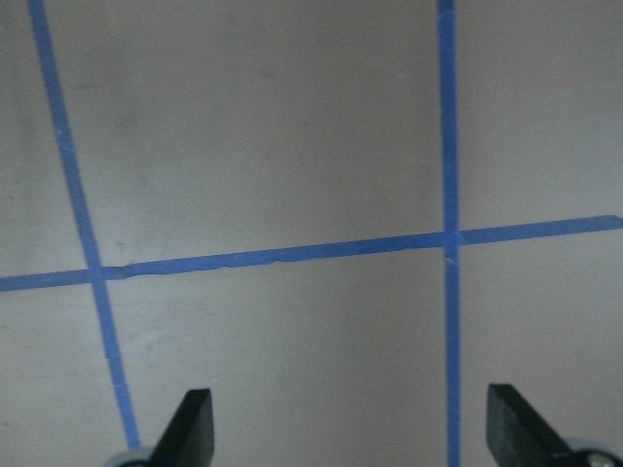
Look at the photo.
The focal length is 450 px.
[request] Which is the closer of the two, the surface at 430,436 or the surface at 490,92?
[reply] surface at 490,92
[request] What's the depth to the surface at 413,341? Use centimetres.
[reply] 31.6
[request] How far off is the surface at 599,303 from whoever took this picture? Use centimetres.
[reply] 30.8
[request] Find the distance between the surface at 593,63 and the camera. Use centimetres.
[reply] 27.0
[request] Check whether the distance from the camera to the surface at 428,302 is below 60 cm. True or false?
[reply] True
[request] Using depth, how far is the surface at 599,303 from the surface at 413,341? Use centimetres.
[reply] 12.9
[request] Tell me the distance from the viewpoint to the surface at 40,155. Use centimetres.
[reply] 28.6
